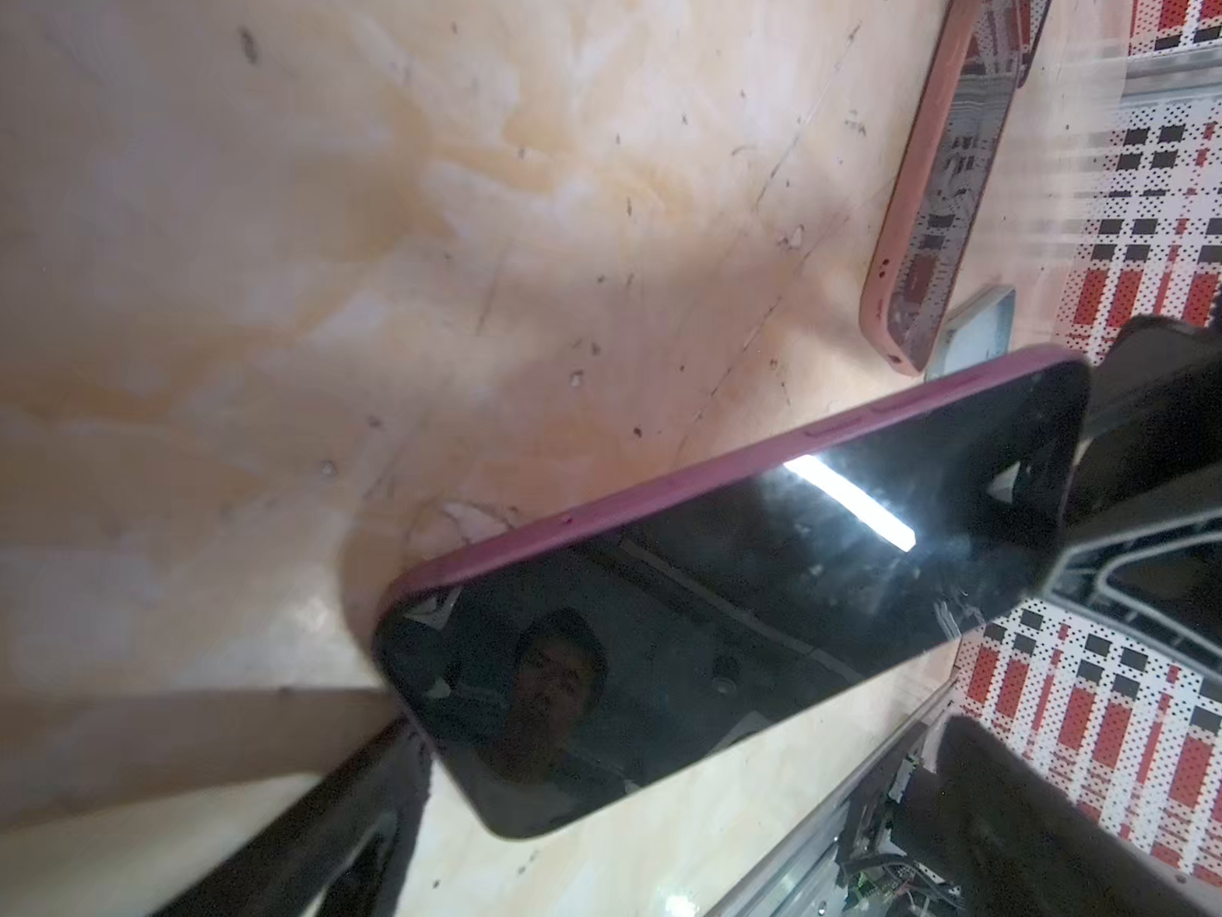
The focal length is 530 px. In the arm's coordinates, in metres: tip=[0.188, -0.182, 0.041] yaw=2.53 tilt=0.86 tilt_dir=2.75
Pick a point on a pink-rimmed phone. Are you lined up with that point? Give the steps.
Pink-rimmed phone: pixel (593, 647)
Spot straight below the gripper: (632, 721)
Offset right in the picture ~ -0.006 m
Offset up in the picture ~ 0.017 m
Picture right, in the arm's axes = (cos(yaw), sin(yaw)) = (cos(2.53), sin(2.53)) = (-0.819, 0.574)
Picture up, in the arm's axes = (-sin(yaw), cos(yaw)) = (-0.574, -0.819)
Move = offset right * picture right + offset up * picture up = -0.006 * (-0.819, 0.574) + 0.017 * (-0.574, -0.819) = (-0.005, -0.017) m
New position = tip + move = (0.188, -0.182) + (-0.005, -0.017) = (0.183, -0.199) m
Length of the move = sqrt((-0.005)**2 + (-0.017)**2) = 0.018 m
Lined up (within 0.02 m)? 0.018 < 0.02, so yes
